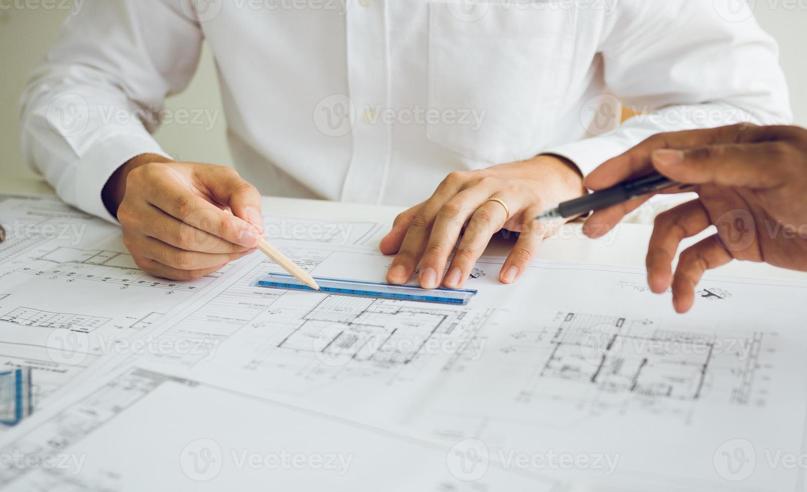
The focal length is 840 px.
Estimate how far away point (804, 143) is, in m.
0.569
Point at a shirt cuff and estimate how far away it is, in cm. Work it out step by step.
Location: (106, 168)
Edge pixels: (76, 204), (136, 136)
Span in the image = √((136 - 76)² + (204 - 136)²) = 91 px
True span ≈ 9.8 cm
Depth = focal length · true span / span in the image = 840 · 9.8 / 91 = 90.5 cm
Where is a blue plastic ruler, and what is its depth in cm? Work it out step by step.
Location: (370, 289)
Edge pixels: (257, 281), (475, 294)
Span in the image = √((475 - 257)² + (294 - 281)²) = 218 px
True span ≈ 18.7 cm
Depth = focal length · true span / span in the image = 840 · 18.7 / 218 = 72.1 cm
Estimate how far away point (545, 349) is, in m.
0.621
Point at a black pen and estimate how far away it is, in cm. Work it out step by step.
Location: (608, 197)
Edge pixels: (535, 218), (677, 182)
Span in the image = √((677 - 535)² + (218 - 182)²) = 146 px
True span ≈ 11.0 cm
Depth = focal length · true span / span in the image = 840 · 11.0 / 146 = 63.3 cm
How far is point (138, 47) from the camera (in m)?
1.076
